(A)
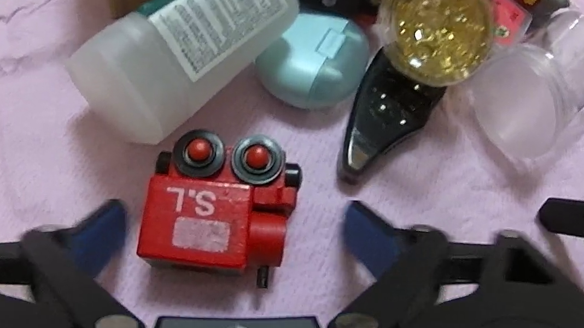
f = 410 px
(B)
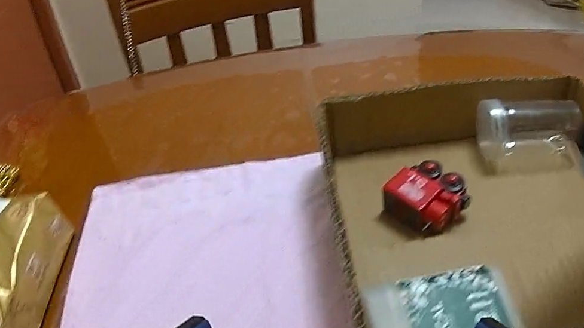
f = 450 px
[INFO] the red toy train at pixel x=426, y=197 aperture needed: 6 centimetres.
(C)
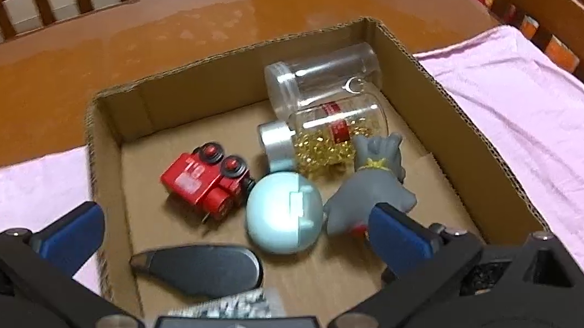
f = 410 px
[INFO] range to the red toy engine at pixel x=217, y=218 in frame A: 13 centimetres.
